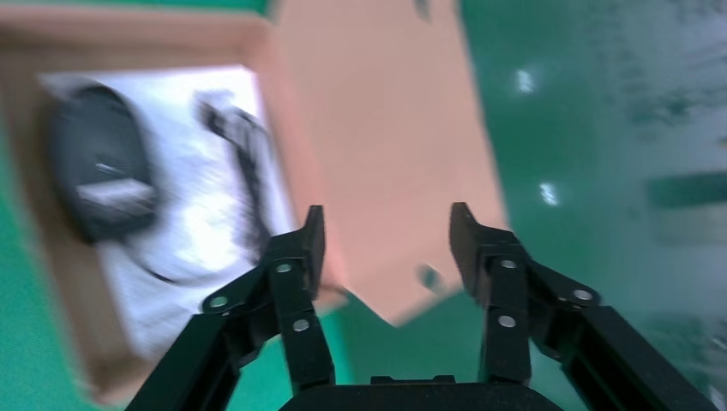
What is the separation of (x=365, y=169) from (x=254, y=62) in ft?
0.44

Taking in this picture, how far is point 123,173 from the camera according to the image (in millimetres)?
262

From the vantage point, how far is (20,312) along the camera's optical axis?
0.23 meters

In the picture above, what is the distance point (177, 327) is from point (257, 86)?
208mm

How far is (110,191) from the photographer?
0.26m

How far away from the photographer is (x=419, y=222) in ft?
1.16

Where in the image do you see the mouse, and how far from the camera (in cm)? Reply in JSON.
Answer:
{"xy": [100, 175], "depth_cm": 25.3}

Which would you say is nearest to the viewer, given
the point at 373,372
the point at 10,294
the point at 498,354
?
the point at 498,354

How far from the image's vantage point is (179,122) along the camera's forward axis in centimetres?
29.2

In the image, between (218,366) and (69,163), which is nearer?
(218,366)

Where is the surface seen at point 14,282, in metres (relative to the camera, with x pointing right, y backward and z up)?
(-0.221, -0.233, -0.046)

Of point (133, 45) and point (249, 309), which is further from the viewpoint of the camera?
point (133, 45)

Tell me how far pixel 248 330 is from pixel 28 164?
238mm

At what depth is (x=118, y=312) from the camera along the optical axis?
257 mm

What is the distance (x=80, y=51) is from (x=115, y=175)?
0.09 meters

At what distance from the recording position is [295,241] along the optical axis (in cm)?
12.9

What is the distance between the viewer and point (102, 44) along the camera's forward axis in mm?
266

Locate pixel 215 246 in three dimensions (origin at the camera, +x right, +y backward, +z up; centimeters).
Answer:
(-12.0, -29.7, -2.9)
